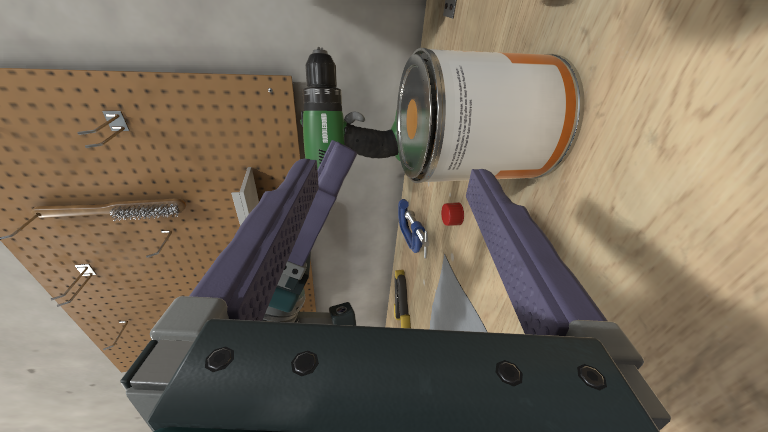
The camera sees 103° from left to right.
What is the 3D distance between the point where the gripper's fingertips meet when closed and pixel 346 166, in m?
0.075

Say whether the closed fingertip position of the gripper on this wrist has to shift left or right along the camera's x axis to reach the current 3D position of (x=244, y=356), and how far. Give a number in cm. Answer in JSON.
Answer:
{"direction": "left", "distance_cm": 3.0}

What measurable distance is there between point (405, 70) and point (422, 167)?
0.304 ft

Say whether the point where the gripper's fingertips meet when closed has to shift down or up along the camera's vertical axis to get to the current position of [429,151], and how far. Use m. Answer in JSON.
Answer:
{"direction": "up", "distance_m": 0.028}

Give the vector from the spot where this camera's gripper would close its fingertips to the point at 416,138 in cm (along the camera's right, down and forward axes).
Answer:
(2.2, -4.3, 8.7)

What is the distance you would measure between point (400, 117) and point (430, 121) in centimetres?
9.0

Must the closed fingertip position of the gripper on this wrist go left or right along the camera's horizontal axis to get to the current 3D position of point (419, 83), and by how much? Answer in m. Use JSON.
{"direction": "right", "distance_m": 0.022}

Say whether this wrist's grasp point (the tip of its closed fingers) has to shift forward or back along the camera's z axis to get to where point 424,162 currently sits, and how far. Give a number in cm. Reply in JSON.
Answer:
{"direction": "forward", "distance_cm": 6.9}

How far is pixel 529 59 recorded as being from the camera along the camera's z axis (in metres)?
0.238

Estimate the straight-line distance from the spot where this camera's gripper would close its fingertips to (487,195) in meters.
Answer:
0.052

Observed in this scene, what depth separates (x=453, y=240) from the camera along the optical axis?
0.487 m

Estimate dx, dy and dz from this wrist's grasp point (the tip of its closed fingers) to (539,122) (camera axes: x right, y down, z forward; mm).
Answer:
(110, -49, 62)

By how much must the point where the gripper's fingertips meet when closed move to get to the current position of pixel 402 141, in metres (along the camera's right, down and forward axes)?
(0.013, -0.052, 0.131)

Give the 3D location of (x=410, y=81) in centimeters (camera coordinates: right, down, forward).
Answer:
(2.2, -11.4, 26.1)

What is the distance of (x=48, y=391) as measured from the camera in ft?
3.314

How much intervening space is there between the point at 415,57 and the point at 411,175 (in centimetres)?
9.2

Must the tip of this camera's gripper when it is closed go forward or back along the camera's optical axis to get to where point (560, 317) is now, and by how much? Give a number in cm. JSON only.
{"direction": "back", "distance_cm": 8.6}

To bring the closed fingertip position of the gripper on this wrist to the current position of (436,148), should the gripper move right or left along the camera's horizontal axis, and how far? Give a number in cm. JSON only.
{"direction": "right", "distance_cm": 3.3}

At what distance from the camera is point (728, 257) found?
155 mm

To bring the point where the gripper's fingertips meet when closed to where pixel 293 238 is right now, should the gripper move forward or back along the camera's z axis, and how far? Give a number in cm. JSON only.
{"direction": "back", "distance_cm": 4.5}
